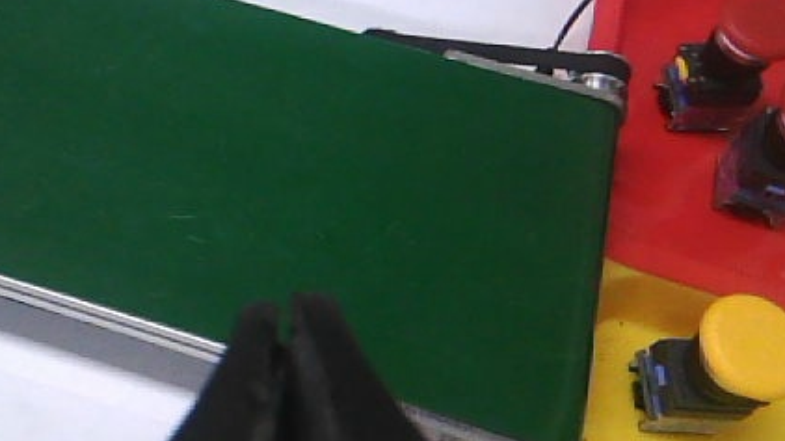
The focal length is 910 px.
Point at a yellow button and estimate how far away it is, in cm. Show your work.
Location: (752, 343)
Edge pixels: (753, 296), (753, 397)
Size in pixels = 397 - 296 = 101 px
True size ≈ 3.6 cm
Distance = focal length * true size / size in pixels = 910 * 3.6 / 101 = 32.4 cm
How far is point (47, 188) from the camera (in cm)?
34.8
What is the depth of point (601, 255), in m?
0.35
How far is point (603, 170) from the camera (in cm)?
36.8
